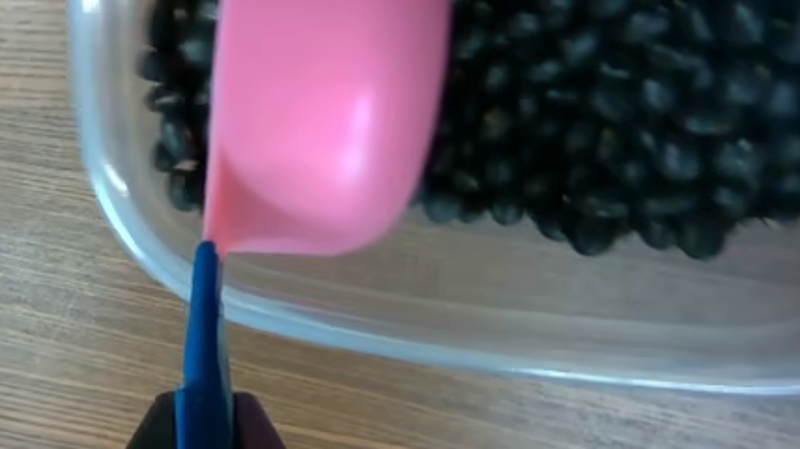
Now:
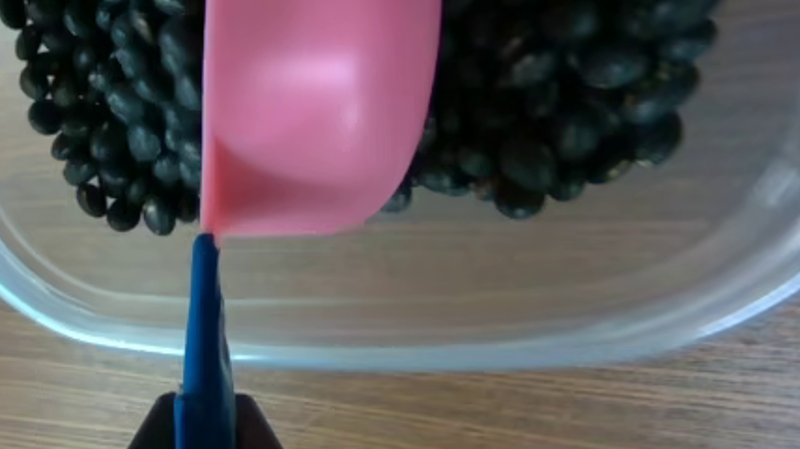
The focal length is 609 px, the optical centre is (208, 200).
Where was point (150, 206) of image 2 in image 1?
moved
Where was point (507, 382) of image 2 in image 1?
[502, 383]
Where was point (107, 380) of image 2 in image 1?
[93, 336]
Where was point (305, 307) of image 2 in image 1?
[334, 293]
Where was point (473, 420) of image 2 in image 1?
[460, 412]
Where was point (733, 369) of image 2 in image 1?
[690, 392]
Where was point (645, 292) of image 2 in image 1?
[645, 322]
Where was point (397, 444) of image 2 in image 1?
[382, 426]
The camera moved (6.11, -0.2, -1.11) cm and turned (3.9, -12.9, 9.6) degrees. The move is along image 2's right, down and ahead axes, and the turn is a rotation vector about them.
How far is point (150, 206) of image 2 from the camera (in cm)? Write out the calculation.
In image 1: it moved, so can't triangulate
Estimated depth ≈ 14.5 cm
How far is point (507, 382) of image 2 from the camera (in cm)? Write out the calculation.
In image 1: (502, 383)
Lens distortion: small
Without the rotation = (502, 383) rotated by (-3.9, 12.9, -9.6) degrees = (742, 388)
Shift in x = 742 − 507 = 235 px
Pixels from centre = 742 − 208 = 534 px
Depth = (focal length × move right − pixels from centre × move ahead) ÷ shift = (609 × 6.11 − 534 × (-1.11)) ÷ 235 = (3720.99 − (-592.74)) ÷ 235 = 4313.73 ÷ 235 = 18.4 cm
